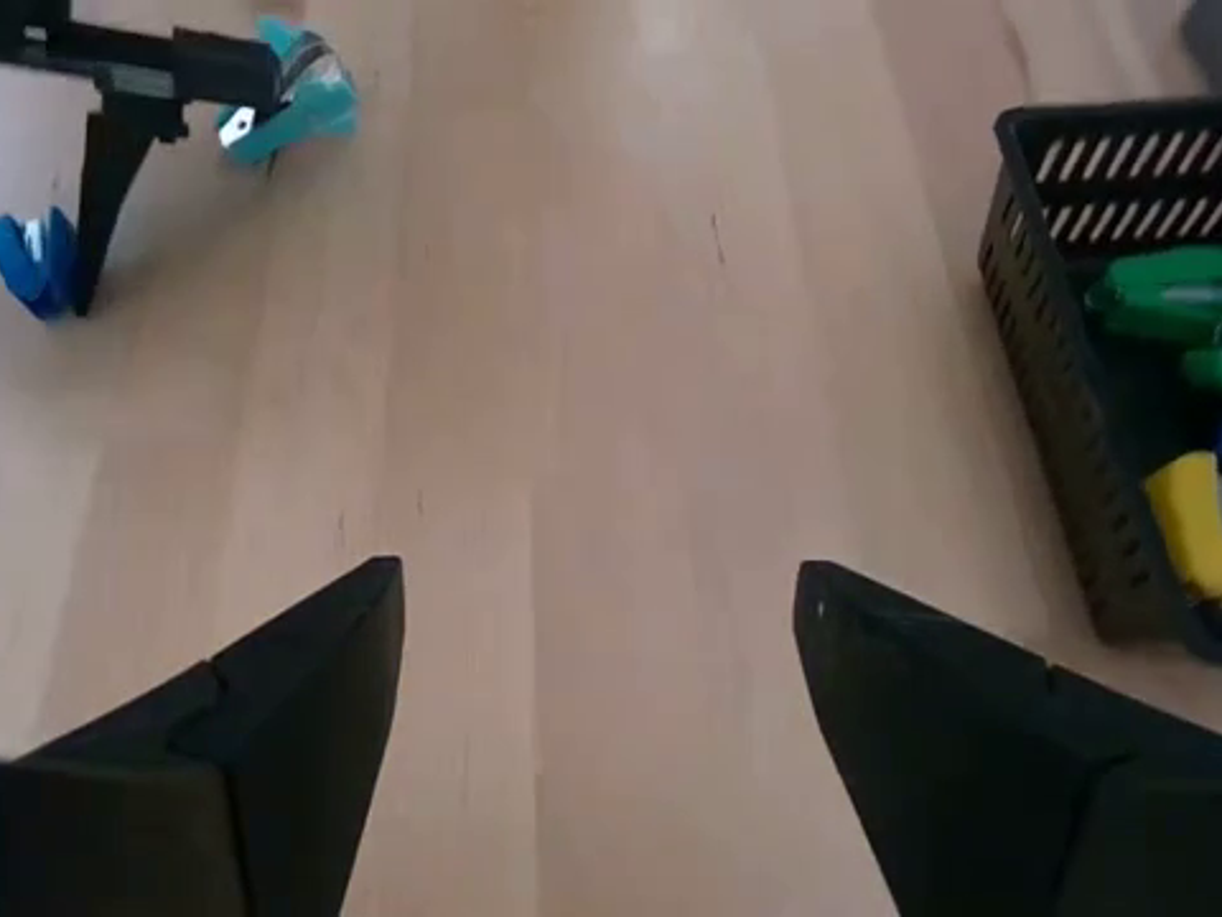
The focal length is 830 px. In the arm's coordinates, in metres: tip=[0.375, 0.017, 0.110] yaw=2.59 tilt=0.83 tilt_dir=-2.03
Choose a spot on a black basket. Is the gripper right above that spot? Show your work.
Black basket: at (1067, 383)
Spot straight below the gripper: (616, 737)
Gap right in the image ≈ 0.119 m
Gap up in the image ≈ 0.079 m
Image right, in the arm's axes = (cos(yaw), sin(yaw)) = (cos(2.59), sin(2.59)) = (-0.852, 0.524)
Image up, in the arm's axes = (-sin(yaw), cos(yaw)) = (-0.524, -0.852)
Move = gap right × image right + gap up × image up = 0.119 × (-0.852, 0.524) + 0.079 × (-0.524, -0.852) = (-0.143, -0.005) m
Target = tip + move = (0.375, 0.017) + (-0.143, -0.005) = (0.232, 0.012) m
Length of the move = √((-0.143)² + (-0.005)²) = 0.143 m
Lined up (within 0.02 m)? 0.143 ≥ 0.02, so no
